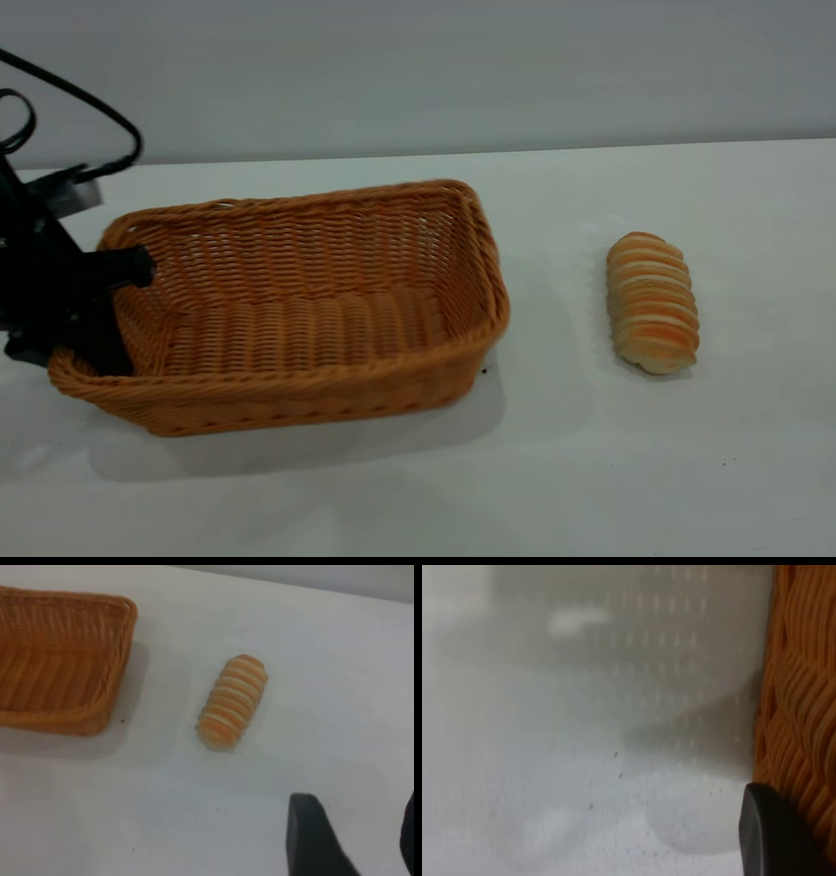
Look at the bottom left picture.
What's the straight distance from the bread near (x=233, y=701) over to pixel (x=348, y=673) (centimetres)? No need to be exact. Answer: 19 centimetres.
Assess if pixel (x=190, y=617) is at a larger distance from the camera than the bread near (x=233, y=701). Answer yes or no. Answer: Yes.
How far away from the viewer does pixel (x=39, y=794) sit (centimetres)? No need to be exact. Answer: 48 centimetres.
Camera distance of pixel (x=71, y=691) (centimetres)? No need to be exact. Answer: 55 centimetres.
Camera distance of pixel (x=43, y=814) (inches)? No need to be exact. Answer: 18 inches.
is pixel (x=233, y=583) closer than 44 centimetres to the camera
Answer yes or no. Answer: No.
